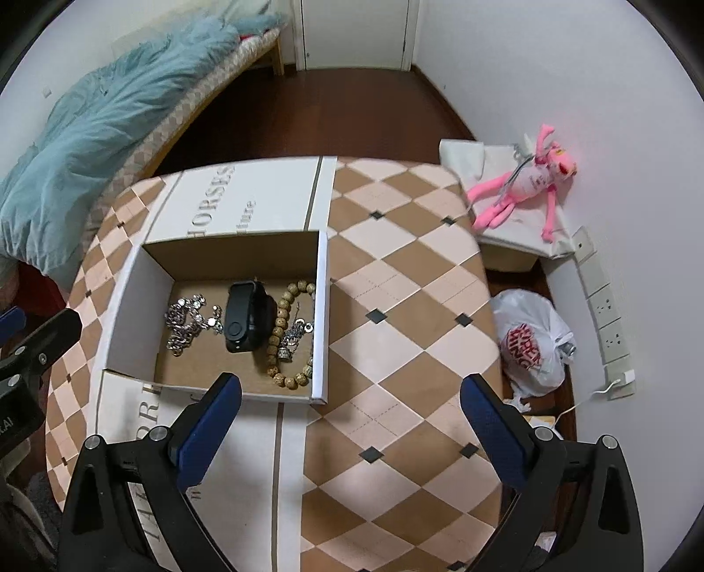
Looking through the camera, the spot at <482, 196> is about 25.4 inches away.
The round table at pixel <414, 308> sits 9.6 inches from the camera.
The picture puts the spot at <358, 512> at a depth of 6.6 inches.
